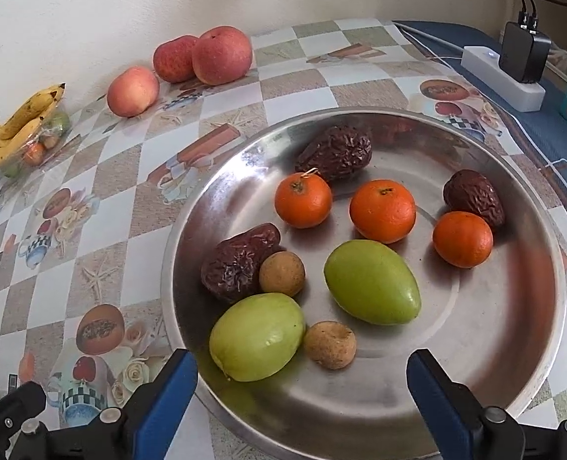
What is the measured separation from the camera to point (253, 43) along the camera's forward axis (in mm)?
414

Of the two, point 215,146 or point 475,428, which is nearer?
point 475,428

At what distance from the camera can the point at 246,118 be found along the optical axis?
278mm

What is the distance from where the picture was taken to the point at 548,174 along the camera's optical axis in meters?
0.187

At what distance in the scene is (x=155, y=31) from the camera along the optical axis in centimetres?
40.5

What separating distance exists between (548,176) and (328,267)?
8.56 inches

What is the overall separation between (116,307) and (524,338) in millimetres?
269

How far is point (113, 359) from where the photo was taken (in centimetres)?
17.4

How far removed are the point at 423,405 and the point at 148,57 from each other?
0.588 m

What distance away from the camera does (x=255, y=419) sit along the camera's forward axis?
11.7 centimetres

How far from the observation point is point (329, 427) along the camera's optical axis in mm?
122

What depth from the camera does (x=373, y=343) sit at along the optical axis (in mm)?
153

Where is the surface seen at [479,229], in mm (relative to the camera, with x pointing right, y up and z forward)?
(108, 4, 144)

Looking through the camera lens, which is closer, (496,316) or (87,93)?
(496,316)

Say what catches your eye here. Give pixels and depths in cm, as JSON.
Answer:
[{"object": "white power strip", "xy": [501, 74], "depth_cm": 25.2}, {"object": "steel plate", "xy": [516, 347], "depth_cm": 12.0}]

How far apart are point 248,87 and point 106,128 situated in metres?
0.217

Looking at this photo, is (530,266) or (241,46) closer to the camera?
(530,266)

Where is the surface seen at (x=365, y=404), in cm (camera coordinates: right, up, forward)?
(4.2, -8.8, 13.3)
